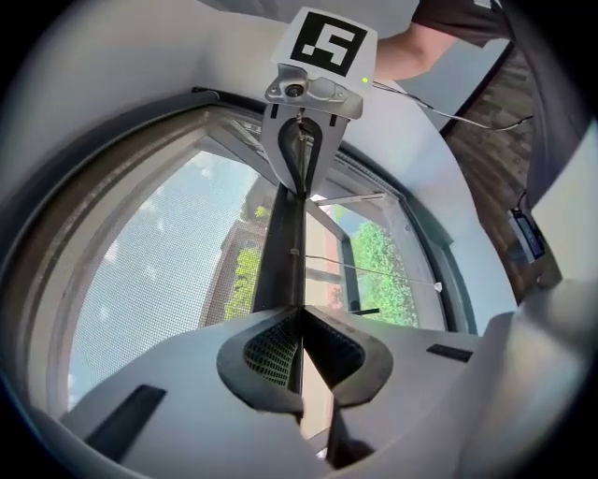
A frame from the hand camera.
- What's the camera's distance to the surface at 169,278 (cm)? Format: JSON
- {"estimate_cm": 22.0}
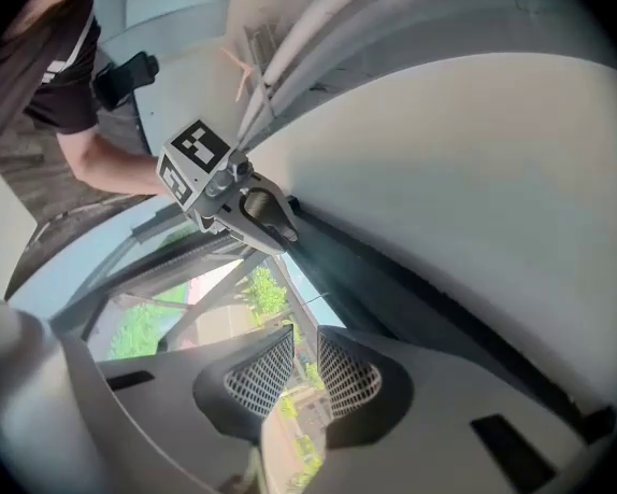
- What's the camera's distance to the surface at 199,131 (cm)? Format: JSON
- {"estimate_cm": 13.3}
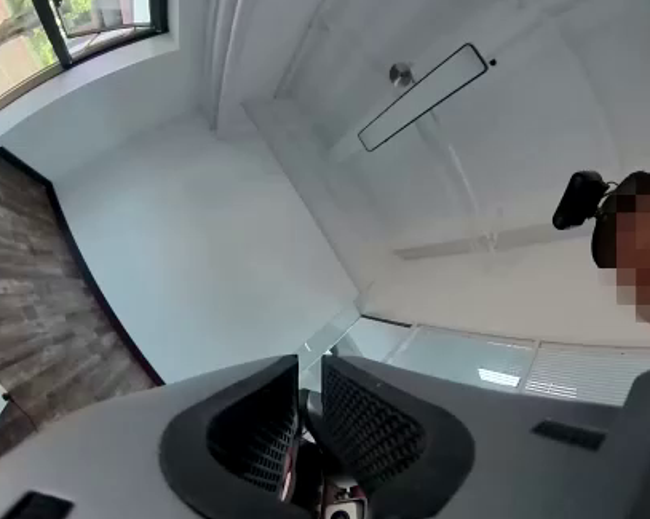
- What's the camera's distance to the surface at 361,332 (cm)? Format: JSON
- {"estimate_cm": 289.4}
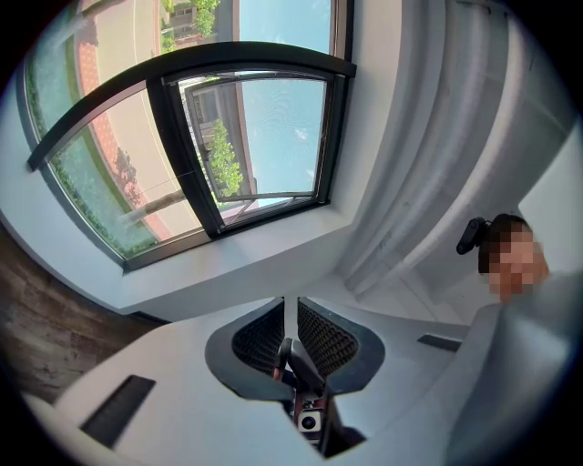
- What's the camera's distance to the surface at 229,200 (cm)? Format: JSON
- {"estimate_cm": 99.2}
